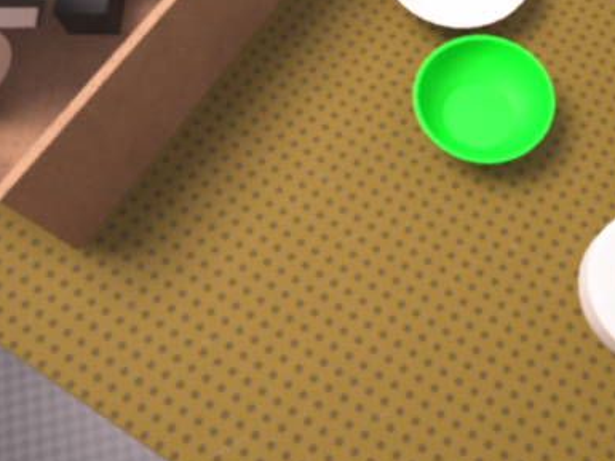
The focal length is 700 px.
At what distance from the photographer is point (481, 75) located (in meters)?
0.577

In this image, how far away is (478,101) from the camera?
575 mm

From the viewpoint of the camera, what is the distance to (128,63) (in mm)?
493

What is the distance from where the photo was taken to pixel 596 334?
1.680ft

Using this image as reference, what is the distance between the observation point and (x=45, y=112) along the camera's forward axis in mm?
613

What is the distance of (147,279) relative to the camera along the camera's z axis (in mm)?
567

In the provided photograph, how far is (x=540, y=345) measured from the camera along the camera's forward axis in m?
0.519

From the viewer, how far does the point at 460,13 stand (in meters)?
0.601

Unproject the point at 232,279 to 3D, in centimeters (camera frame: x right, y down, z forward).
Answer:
(-5.4, 3.7, 56.0)

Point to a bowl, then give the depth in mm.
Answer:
[483,99], 575 mm
